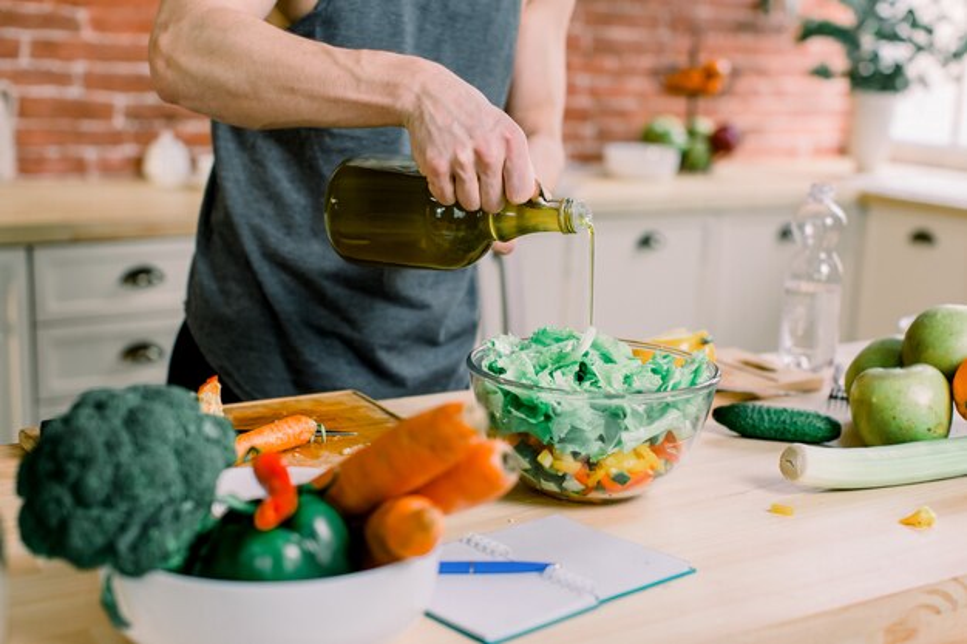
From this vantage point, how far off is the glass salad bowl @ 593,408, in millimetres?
~1507 millimetres
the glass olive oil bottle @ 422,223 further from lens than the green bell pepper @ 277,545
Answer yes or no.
Yes
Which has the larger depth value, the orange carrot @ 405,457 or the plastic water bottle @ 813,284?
The plastic water bottle
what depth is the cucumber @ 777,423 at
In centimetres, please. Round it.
~174 centimetres
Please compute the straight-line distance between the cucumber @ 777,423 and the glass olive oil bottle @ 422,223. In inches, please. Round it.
~15 inches
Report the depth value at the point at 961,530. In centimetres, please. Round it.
~155 centimetres
